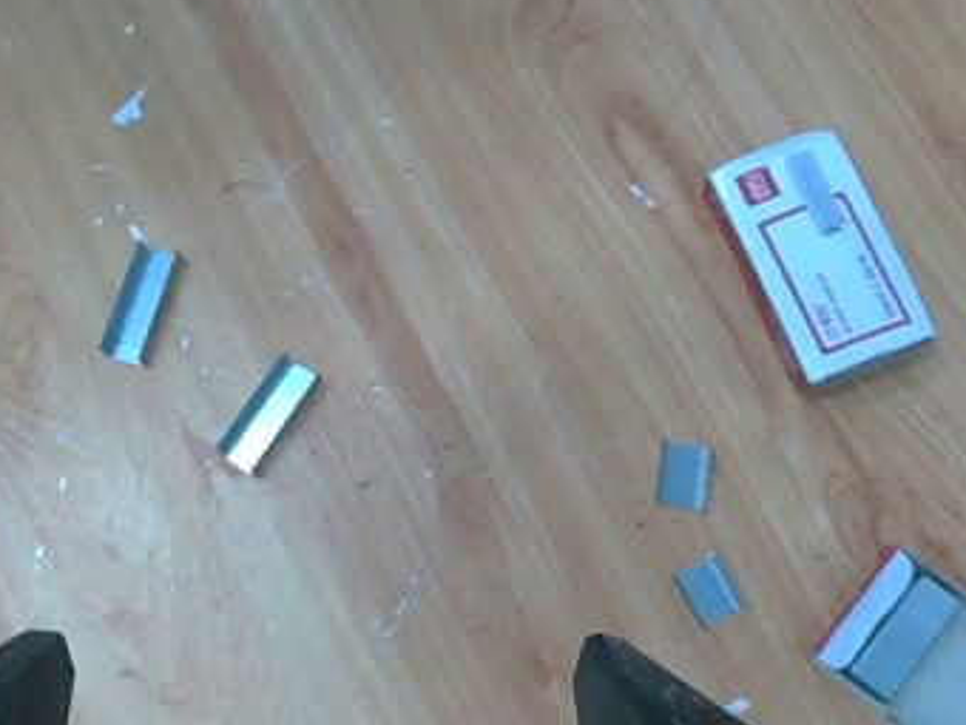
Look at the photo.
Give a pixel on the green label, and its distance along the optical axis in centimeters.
No green label in view, so I can't say.

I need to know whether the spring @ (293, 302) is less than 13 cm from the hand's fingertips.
I can't find the spring in this picture.

Which direction, left or right, aligns the end effector with the opened box tray @ (964, 683)?
Right.

